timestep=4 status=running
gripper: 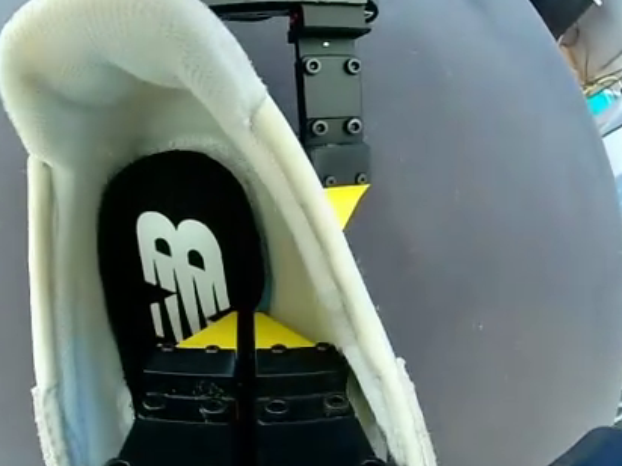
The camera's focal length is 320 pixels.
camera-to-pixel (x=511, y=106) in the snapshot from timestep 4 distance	0.196 meters.
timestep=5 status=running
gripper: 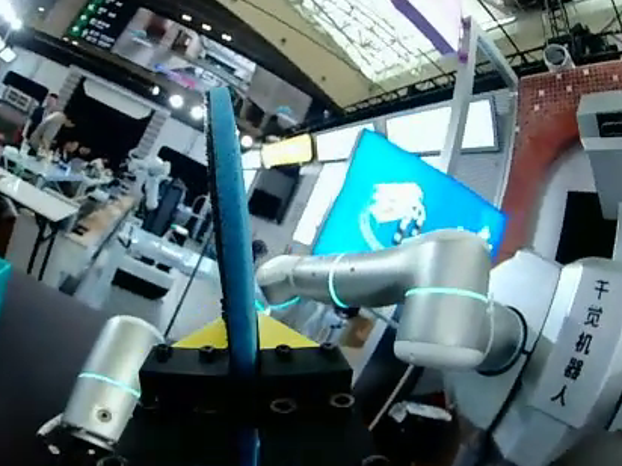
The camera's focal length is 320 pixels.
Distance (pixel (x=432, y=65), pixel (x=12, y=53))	7.571 meters.
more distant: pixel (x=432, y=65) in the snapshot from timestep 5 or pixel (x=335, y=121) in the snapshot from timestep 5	Pixel (x=335, y=121) in the snapshot from timestep 5.
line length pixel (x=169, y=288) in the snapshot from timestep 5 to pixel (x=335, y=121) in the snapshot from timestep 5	4.318 meters.
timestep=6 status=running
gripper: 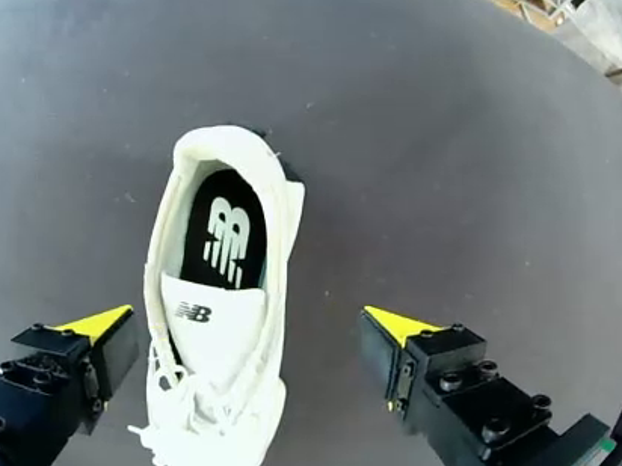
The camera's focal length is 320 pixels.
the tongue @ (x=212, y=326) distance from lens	0.155 meters.
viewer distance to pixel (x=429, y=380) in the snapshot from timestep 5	1.794 meters.
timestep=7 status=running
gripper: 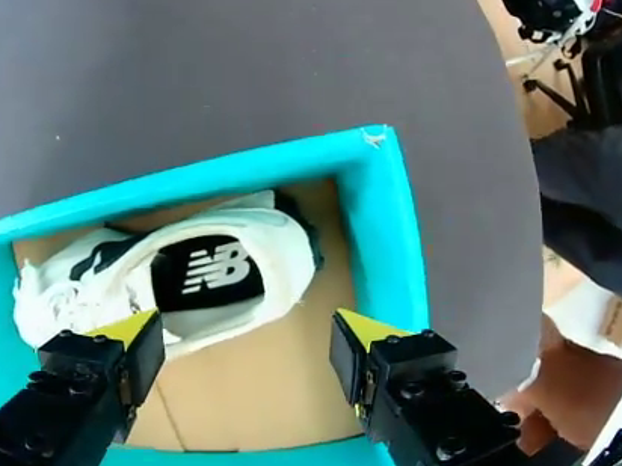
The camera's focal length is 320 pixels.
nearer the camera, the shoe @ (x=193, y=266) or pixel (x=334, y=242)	The shoe @ (x=193, y=266).
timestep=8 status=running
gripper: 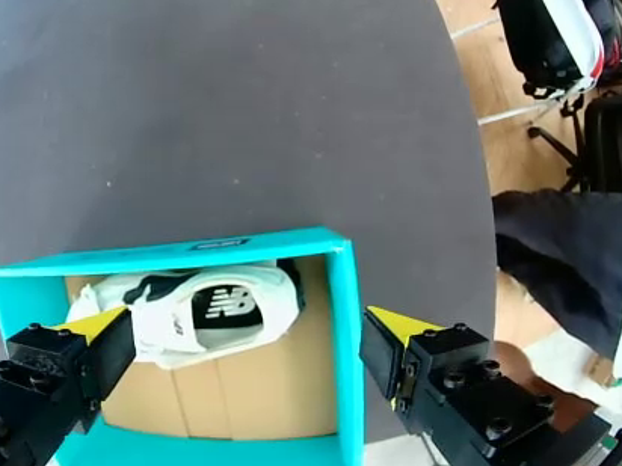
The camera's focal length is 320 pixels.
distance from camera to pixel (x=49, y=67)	0.321 meters.
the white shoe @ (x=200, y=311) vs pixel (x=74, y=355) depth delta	0.257 meters.
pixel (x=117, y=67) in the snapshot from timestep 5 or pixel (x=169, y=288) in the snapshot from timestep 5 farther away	Pixel (x=117, y=67) in the snapshot from timestep 5.
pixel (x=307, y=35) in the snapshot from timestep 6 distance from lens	0.268 meters.
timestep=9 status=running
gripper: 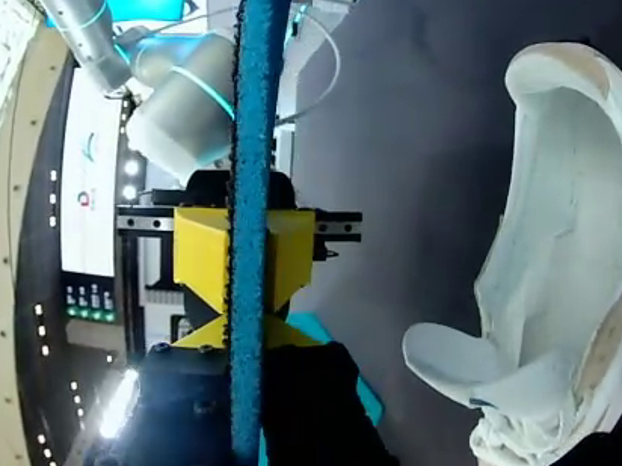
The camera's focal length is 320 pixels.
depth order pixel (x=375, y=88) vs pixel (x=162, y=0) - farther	Pixel (x=162, y=0).
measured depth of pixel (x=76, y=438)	4.669 meters.
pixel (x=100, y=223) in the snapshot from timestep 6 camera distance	0.241 meters.
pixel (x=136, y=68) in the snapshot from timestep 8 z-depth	0.336 meters.
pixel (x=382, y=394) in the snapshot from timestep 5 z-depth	1.872 meters.
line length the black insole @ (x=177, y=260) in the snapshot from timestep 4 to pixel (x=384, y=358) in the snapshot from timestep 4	0.071 meters.
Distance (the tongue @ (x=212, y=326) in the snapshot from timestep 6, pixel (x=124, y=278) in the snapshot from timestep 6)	0.140 meters.
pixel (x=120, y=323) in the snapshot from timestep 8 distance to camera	0.090 meters.
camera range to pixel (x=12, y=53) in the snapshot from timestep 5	3.212 meters.
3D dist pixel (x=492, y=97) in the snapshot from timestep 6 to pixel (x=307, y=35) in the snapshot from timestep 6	0.211 meters.
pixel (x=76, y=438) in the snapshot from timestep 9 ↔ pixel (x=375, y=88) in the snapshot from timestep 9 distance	8.362 meters.
